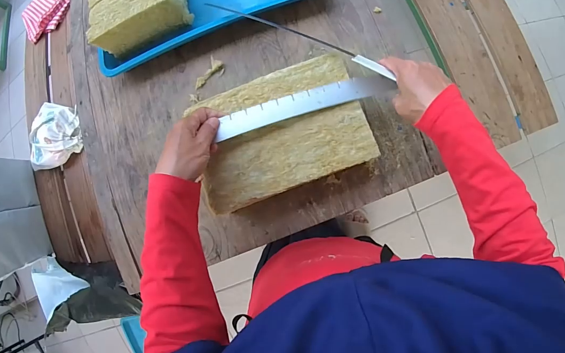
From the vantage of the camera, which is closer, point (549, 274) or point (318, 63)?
point (549, 274)

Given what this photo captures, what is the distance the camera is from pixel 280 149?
41.3 cm

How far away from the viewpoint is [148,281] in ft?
1.02

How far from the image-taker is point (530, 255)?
9.98 inches

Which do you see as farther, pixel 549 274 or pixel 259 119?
pixel 259 119

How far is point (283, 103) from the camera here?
39.7 centimetres

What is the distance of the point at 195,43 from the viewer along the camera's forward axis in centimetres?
50.6

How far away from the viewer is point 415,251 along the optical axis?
1.16m

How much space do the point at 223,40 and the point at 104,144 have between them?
10.68 inches

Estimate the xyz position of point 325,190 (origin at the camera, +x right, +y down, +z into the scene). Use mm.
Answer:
(63, 21, 475)

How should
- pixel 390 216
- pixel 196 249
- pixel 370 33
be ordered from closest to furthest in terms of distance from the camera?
1. pixel 196 249
2. pixel 370 33
3. pixel 390 216

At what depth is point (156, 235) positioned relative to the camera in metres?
0.31

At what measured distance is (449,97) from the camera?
30.3 centimetres

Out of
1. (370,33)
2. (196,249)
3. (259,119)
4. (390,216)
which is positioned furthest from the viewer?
(390,216)

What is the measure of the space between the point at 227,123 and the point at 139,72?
257 mm

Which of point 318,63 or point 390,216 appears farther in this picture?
point 390,216

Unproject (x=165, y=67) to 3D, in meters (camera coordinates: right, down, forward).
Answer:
(-0.205, -0.184, 0.513)

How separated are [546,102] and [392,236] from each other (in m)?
0.74

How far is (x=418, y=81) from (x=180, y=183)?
275 millimetres

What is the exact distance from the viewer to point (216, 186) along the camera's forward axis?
0.42 m

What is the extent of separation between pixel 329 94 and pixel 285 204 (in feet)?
0.57

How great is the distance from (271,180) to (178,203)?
0.434ft

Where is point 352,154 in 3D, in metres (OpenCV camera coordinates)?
(0.087, -0.027, 0.400)
